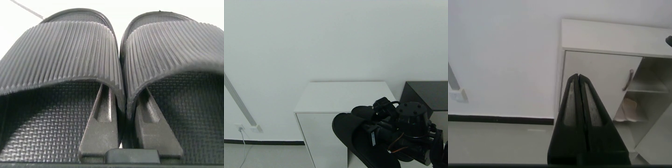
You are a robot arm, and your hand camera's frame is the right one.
How far from the camera would you say the spot at (516, 100) is? Tell me briefly.
Close to 976 millimetres.
Please report the distance between the lens and the spot at (670, 91). Tell me briefly.
The depth is 662 millimetres.
does the spot at (632, 39) sit further than 1000 millimetres away from the lens
Return a boolean.
false
What depth would a depth sensor at the camera report for the shelf at (648, 89)? Tell me briefly.
It's 675 millimetres away.
Depth reading at the spot at (642, 160)? Tell me briefly.
Roughly 1000 millimetres from the viewpoint.
Of the spot at (491, 121) and the spot at (644, 14), which has the smaller depth? Tell me briefly.
I'd say the spot at (644, 14).
The spot at (668, 141): more than 500 millimetres from the lens or not? Return a boolean.
true
How distant is the spot at (516, 100) from the shelf at (648, 89)? Tell me briefly.
Roughly 743 millimetres.
